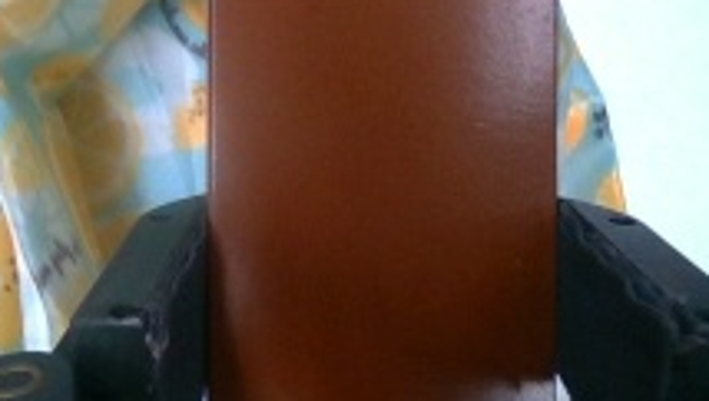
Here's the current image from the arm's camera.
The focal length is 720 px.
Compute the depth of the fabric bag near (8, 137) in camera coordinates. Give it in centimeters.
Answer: Around 16.7cm.
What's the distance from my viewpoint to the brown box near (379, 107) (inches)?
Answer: Roughly 3.3in from the viewpoint.
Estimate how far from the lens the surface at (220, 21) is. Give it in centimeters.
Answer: Looks like 8.4cm.
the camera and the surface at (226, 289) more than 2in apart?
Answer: yep
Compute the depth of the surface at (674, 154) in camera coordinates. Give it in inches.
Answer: Roughly 12.8in from the viewpoint.
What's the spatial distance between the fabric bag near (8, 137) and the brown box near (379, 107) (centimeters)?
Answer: Around 11.8cm.
